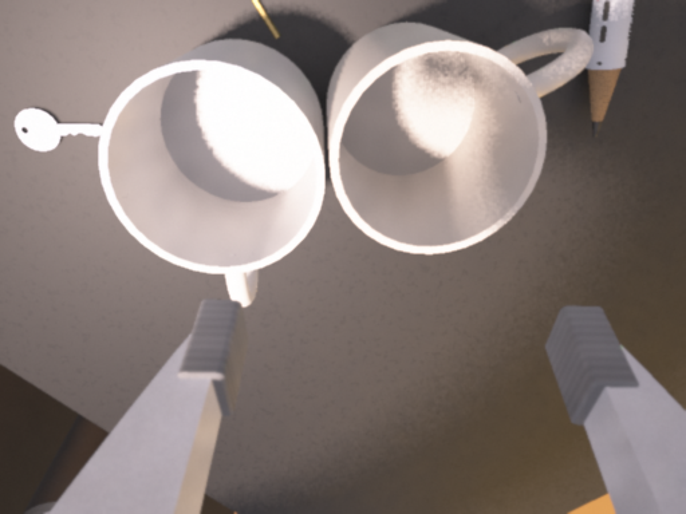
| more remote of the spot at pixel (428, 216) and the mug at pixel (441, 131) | mug at pixel (441, 131) |
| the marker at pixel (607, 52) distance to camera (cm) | 25.1 |
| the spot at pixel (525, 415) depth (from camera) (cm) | 39.6 |
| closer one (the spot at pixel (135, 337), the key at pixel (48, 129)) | key at pixel (48, 129) |
